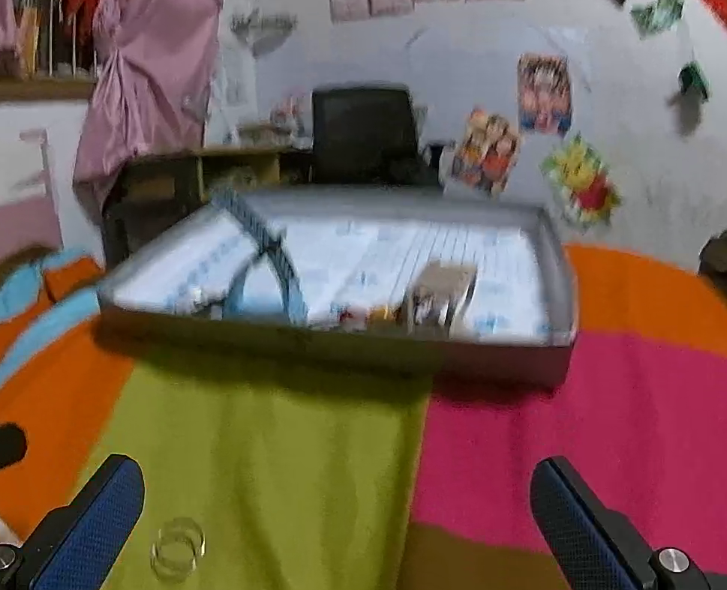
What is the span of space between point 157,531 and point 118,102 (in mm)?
1387

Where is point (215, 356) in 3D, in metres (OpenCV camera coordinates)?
(-0.101, 0.042, 0.305)

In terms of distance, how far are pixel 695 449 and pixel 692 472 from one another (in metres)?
0.018

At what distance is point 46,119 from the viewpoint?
99.0cm

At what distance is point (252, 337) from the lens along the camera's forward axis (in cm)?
28.0

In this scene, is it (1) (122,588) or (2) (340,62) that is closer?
(1) (122,588)

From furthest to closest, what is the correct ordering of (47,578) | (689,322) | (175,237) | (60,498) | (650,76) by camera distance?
(650,76) → (175,237) → (689,322) → (60,498) → (47,578)

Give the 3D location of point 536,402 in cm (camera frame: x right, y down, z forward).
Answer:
(9.7, 5.8, 24.1)

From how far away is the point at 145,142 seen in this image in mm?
1259

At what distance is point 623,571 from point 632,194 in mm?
2233

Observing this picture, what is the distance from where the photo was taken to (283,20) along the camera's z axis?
200.0 cm

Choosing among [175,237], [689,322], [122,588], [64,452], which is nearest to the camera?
[122,588]

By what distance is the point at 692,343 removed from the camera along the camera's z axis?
0.898 feet

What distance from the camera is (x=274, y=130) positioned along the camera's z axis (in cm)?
184.0

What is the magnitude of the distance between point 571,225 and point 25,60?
218.3cm

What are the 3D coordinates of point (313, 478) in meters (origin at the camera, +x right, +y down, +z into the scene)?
(-0.026, 0.098, 0.232)

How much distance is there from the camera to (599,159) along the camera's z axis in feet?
6.118

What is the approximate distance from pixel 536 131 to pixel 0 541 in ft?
7.196

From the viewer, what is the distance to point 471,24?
1832mm

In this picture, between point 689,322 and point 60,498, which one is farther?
point 689,322

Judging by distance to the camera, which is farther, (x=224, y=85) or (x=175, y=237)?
(x=224, y=85)

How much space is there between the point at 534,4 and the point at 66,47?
6.258 ft

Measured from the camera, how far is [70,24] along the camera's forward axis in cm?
102.6
